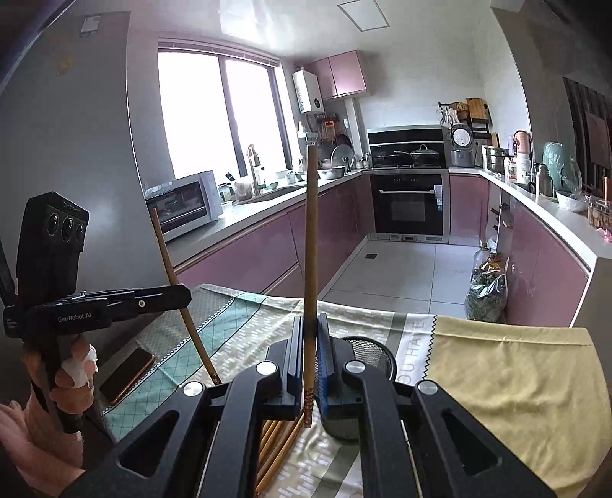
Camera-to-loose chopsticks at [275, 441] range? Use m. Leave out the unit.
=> 0.23
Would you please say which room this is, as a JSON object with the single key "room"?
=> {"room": "kitchen"}
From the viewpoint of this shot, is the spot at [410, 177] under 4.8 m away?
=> Yes
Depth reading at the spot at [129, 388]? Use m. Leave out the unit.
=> 0.30
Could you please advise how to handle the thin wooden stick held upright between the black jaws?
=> Grip it gently but firmly around its shaft and keep it steady so it doesn't slip or snap.
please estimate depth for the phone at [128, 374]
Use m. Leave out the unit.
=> 0.33
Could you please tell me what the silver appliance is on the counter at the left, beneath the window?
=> A toaster oven
